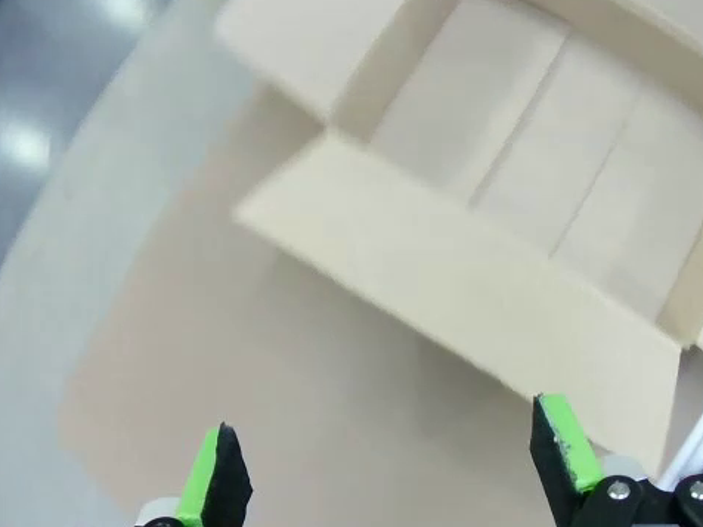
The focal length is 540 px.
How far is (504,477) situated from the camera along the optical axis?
47.3cm

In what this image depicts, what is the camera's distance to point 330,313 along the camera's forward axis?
20.71 inches

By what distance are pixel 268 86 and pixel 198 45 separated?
124.4 centimetres

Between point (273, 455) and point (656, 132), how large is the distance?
518 millimetres

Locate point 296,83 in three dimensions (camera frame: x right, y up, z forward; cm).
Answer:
(-4.5, 14.8, 42.0)

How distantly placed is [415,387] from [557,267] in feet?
0.607

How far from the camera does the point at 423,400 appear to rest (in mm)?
498

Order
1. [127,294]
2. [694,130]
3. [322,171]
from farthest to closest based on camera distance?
[127,294] → [694,130] → [322,171]

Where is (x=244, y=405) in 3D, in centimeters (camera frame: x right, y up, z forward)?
(-11.0, -14.6, 53.1)

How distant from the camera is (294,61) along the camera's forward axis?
41.5 cm

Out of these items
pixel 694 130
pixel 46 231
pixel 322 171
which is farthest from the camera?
pixel 46 231

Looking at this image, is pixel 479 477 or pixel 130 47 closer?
pixel 479 477

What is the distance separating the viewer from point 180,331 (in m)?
0.555

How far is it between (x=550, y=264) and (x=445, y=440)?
0.665 ft

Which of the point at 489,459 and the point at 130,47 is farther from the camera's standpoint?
the point at 130,47

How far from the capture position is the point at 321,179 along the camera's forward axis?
0.399 m

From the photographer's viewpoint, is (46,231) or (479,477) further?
(46,231)

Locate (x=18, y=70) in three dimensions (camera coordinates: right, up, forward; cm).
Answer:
(-136.4, 79.8, 179.8)

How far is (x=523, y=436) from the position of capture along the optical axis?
475mm

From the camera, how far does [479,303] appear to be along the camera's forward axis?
351 millimetres

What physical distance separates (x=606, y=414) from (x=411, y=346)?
22.4 cm

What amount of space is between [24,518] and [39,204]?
114.6 cm

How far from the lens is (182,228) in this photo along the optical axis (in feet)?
1.867
